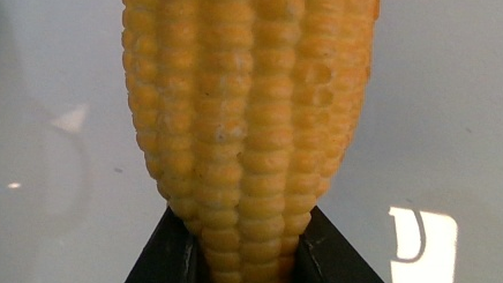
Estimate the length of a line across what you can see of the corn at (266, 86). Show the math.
Real span ≈ 3.9 cm
Endpoints: (127, 86), (365, 86)
Span in pixels = 365 - 127 = 238 px
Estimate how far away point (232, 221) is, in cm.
7.2
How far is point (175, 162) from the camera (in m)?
0.072
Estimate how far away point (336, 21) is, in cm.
6.7
